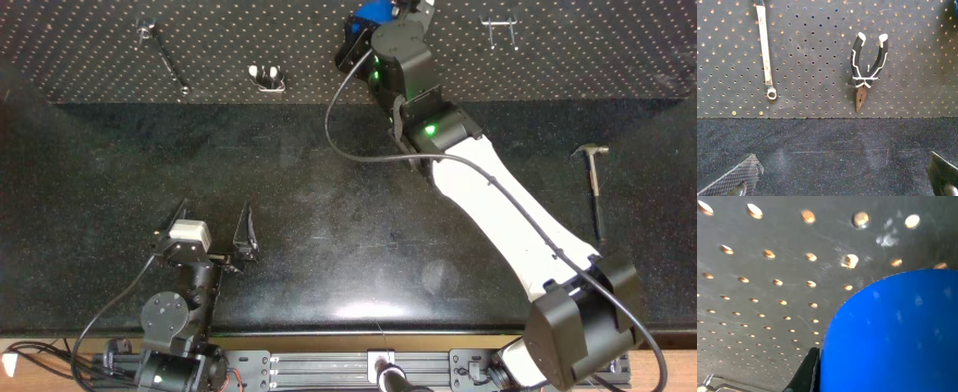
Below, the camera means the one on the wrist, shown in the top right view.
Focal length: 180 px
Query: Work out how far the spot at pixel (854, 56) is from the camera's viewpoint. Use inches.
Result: 11.7 in
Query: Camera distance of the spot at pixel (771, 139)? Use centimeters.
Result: 32.2 cm
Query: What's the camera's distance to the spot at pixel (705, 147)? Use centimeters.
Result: 30.2 cm
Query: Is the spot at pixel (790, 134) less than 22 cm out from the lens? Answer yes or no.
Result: No
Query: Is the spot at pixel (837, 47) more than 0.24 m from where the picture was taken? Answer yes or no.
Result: Yes
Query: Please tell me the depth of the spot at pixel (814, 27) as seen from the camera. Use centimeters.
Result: 30.0 cm
